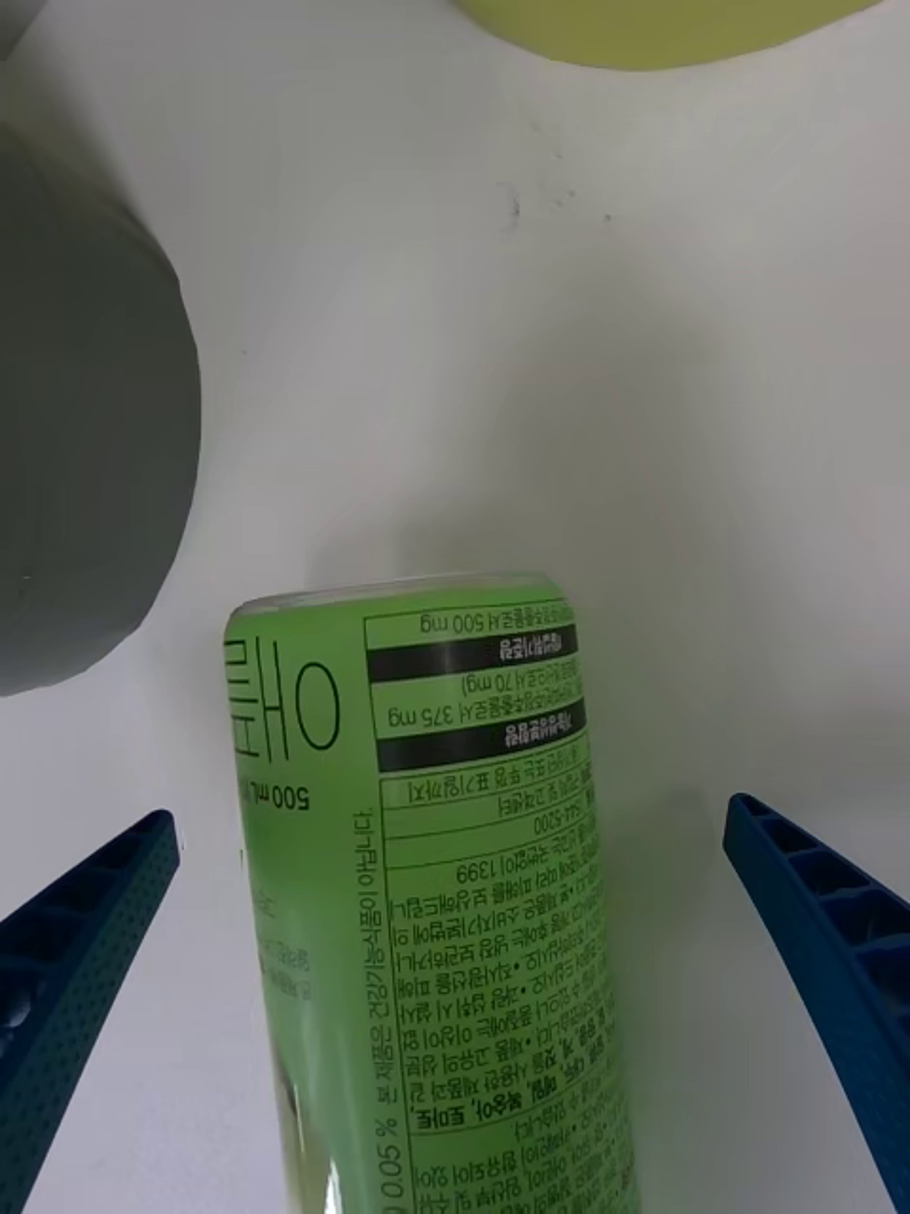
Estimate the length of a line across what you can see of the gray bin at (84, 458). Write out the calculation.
Physical size ≈ 13.8 cm
Edges: (100, 179), (100, 659)
Size in pixels = 659 - 179 = 480 px
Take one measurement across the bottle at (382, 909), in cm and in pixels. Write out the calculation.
Physical size ≈ 5.8 cm
Edges: (254, 923), (601, 886)
Size in pixels = sqrt((601 - 254)^2 + (923 - 886)^2) = 349 px
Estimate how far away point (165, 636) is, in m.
0.21
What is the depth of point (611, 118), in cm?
15.1
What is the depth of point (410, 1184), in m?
0.11
